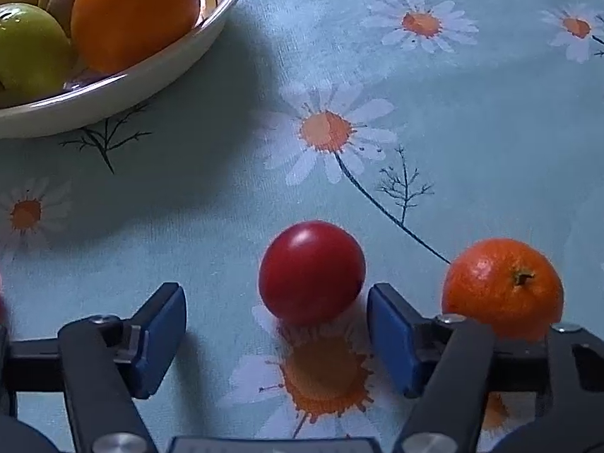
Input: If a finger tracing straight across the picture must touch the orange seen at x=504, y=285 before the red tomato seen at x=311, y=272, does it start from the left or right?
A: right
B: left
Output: A
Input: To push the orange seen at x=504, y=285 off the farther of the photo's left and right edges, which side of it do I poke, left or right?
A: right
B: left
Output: A
